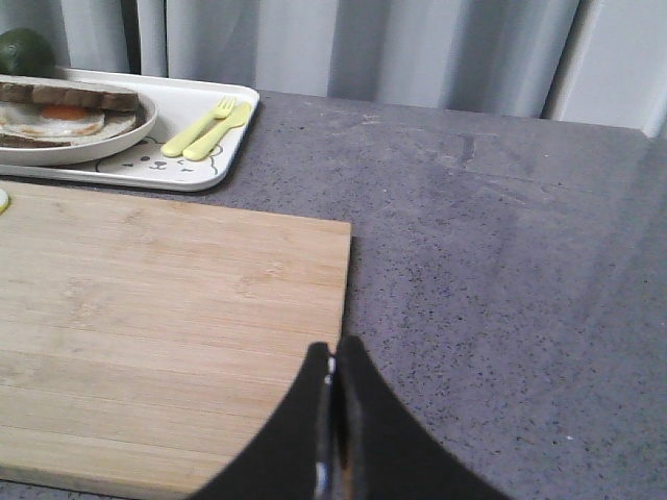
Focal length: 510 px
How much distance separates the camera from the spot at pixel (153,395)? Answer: 0.277 meters
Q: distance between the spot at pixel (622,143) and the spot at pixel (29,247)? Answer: 0.663 meters
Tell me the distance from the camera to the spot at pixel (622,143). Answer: 0.655 meters
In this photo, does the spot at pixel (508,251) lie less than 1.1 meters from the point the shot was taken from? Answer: Yes
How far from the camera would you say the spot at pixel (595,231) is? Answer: 0.479 meters
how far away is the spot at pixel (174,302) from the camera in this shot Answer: 0.335 meters
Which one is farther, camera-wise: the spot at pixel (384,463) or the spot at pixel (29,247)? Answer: The spot at pixel (29,247)
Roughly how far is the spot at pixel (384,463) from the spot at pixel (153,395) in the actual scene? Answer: 0.239 meters
